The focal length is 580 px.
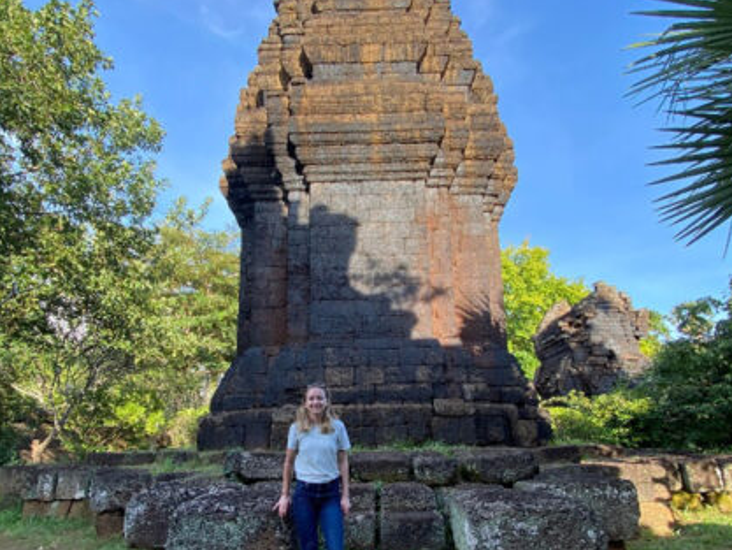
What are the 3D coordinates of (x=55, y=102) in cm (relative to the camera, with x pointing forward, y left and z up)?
(1134, 617, 340)

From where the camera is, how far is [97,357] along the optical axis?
496 inches

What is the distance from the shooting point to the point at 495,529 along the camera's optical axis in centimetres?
292

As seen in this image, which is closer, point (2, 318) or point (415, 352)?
point (415, 352)

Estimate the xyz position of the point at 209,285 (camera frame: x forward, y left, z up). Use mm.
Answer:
(22971, 6296, -430)

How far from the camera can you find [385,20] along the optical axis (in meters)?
7.86

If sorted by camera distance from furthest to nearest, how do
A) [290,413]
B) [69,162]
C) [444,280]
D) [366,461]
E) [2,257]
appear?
[69,162] > [2,257] > [444,280] > [290,413] > [366,461]

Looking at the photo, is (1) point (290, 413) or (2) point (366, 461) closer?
(2) point (366, 461)

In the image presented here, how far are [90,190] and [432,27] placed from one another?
8.06 m

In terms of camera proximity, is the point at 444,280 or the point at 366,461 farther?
the point at 444,280

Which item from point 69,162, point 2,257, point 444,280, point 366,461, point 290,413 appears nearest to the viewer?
point 366,461

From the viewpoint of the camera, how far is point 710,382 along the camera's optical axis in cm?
1056

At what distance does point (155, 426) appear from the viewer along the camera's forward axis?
17152 millimetres

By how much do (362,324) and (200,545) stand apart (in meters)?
3.83

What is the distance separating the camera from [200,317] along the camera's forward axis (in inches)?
796

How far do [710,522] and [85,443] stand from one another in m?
13.5

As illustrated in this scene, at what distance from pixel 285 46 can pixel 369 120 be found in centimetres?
192

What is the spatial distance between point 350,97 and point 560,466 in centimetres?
465

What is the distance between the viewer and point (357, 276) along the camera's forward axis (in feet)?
22.7

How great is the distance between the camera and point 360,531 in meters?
3.76

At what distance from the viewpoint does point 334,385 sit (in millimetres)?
6236

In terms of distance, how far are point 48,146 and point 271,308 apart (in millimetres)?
7300

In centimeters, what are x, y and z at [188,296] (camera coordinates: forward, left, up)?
(2121, 661, -79)
